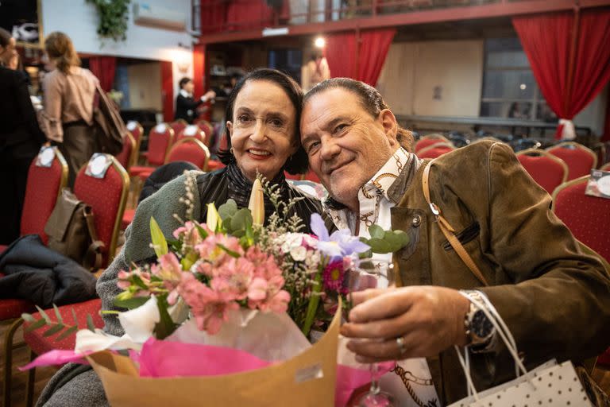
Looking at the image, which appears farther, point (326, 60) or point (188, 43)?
point (188, 43)

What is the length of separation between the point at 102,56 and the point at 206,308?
12.4 meters

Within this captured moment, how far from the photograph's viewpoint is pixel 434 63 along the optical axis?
36.9 ft

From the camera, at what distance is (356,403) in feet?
2.44

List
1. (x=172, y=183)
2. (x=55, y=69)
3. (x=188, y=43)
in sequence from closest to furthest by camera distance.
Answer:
(x=172, y=183)
(x=55, y=69)
(x=188, y=43)

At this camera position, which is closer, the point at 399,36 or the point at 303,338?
the point at 303,338

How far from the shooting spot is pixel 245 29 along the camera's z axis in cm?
1296

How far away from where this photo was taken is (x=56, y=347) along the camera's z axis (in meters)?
1.64

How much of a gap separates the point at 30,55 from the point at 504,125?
34.5ft

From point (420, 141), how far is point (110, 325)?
177 inches

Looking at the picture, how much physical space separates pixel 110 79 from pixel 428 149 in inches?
398

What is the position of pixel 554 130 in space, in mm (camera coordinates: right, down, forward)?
(5573, -1621, 10320)

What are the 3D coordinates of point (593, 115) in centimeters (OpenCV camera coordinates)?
(614, -187, 984)

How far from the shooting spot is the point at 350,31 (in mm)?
10094

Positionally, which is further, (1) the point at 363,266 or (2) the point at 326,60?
(2) the point at 326,60

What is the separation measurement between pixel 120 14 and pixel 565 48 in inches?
384

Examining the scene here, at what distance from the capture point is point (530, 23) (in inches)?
313

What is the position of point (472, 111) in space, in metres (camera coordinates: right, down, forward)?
(3.98, -2.17, 10.96)

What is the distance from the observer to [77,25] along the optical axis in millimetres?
10695

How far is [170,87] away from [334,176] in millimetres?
12689

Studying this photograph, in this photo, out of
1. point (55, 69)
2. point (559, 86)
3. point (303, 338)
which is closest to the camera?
point (303, 338)

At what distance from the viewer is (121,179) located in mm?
2299

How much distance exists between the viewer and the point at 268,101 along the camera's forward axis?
1.43 meters
